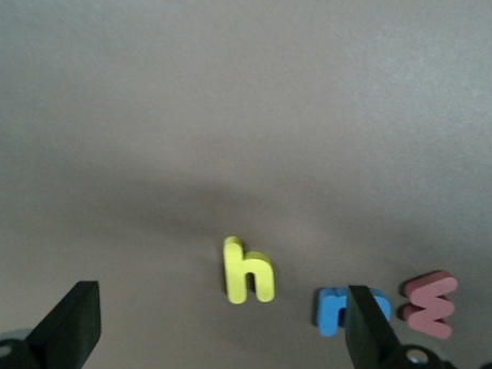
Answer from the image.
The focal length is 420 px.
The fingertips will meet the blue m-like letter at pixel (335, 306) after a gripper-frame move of 5.4 centimetres right, 2.5 centimetres down and 4.9 centimetres forward.
